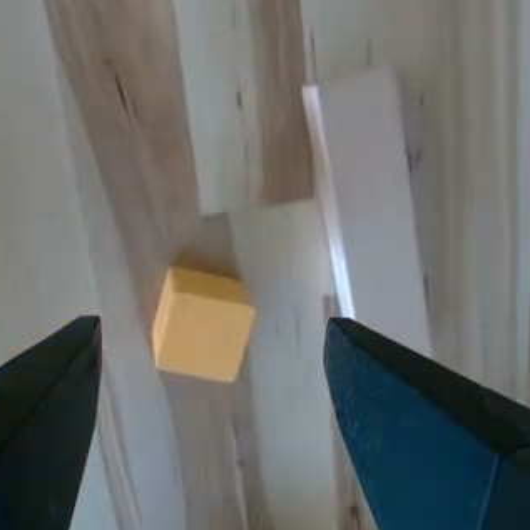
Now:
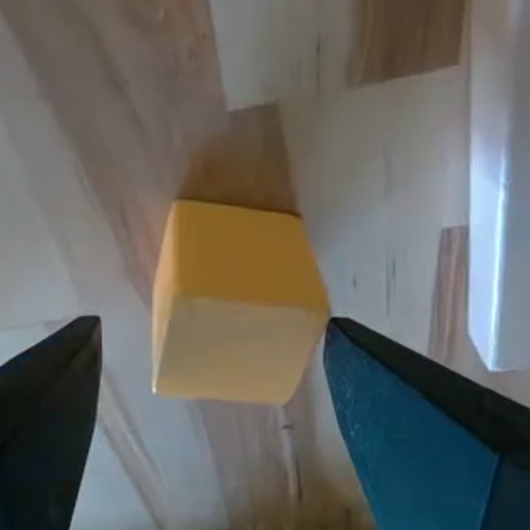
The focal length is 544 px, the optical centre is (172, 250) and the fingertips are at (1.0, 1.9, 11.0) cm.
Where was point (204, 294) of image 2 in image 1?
[190, 291]
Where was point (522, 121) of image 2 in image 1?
[347, 214]
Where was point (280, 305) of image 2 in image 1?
[232, 302]
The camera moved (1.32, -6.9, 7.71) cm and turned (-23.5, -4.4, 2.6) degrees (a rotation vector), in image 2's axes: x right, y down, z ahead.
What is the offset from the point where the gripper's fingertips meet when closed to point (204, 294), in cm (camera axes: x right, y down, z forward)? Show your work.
Same point in image 1: (190, 291)
Lens distortion: small
With the camera's turn undone = (190, 291) rotated by (23.5, 4.4, -2.6) degrees = (231, 58)
Shift in y = 58 - 294 = -236 px
Pixels from centre = 58 - 250 = -192 px
Depth = (focal length * move down - pixels from centre * move ahead) / shift = (544 * (-6.9) - (-192) * 7.71) / (-236) = (-3753.6 - (-1480.32)) / (-236) = -2273.28 / (-236) = 9.6 cm
Right of the camera = (x - centre x) * depth / focal length = (204 - 172) * 9.6 / 544 = 0.6 cm
Down from the camera = (y - centre y) * depth / focal length = (294 - 250) * 9.6 / 544 = 0.8 cm
Offset = (right, down, depth) - fingertips = (0.6, 0.8, 9.6) - (1.0, 1.9, 11.0) = (-0.4, -1.1, -1.4) cm
Between the fingers? maybe
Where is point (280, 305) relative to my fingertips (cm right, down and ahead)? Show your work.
Same point in image 1: (232, 302)
Lens distortion: small
With the camera's turn undone = (232, 302) rotated by (23.5, 4.4, -2.6) degrees = (276, 68)
Shift in y = 68 - 305 = -237 px
Pixels from centre = 68 - 250 = -182 px
Depth = (focal length * move down - pixels from centre * move ahead) / shift = (544 * (-6.9) - (-182) * 7.71) / (-237) = (-3753.6 - (-1403.22)) / (-237) = -2350.38 / (-237) = 9.9 cm
Right of the camera = (x - centre x) * depth / focal length = (280 - 172) * 9.9 / 544 = 2.0 cm
Down from the camera = (y - centre y) * depth / focal length = (305 - 250) * 9.9 / 544 = 1.0 cm
Offset = (right, down, depth) - fingertips = (2.0, 1.0, 9.9) - (1.0, 1.9, 11.0) = (1.0, -0.9, -1.1) cm
Between the fingers? maybe
